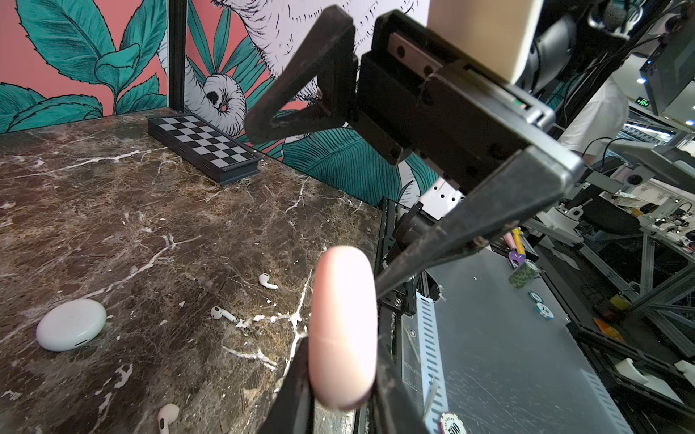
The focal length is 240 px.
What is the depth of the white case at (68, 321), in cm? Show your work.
Actual span ~ 4.8 cm
Endpoints: (59, 305), (82, 344)
Span in the image = sqrt((82 - 59)**2 + (344 - 305)**2) = 45 px
Depth = focal length * actual span / span in the image = 240 * 4.8 / 45 = 25.6 cm
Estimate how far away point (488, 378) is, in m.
0.41
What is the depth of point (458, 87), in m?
0.11
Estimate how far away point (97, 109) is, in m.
0.59
